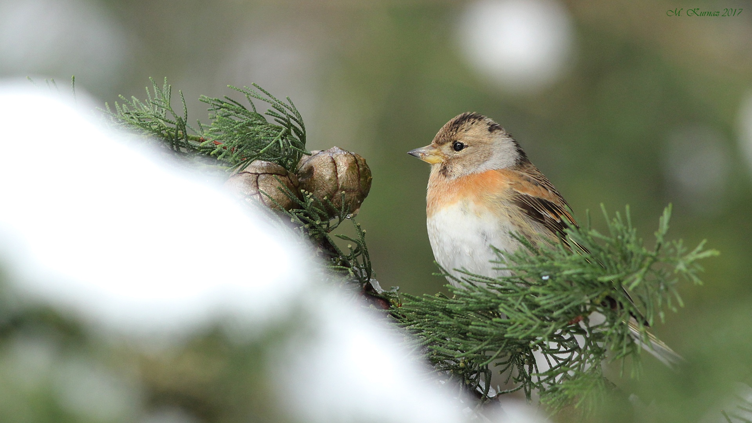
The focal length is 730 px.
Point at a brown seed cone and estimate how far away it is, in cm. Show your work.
Location: (336, 178)
Opposite edges: (300, 160), (367, 194)
Apparent span = sqrt((367 - 300)^2 + (194 - 160)^2) = 75 px
Physical span ≈ 2.7 cm
Distance = focal length * physical span / apparent span = 730 * 2.7 / 75 = 26.3 cm
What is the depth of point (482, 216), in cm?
30.7
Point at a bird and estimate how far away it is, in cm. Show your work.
Location: (493, 205)
Opposite edges: (432, 141), (669, 365)
Apparent span = sqrt((669 - 432)^2 + (365 - 141)^2) = 326 px
Physical span ≈ 14.3 cm
Distance = focal length * physical span / apparent span = 730 * 14.3 / 326 = 32.0 cm
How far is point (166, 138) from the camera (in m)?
0.27
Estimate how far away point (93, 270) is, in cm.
24.9
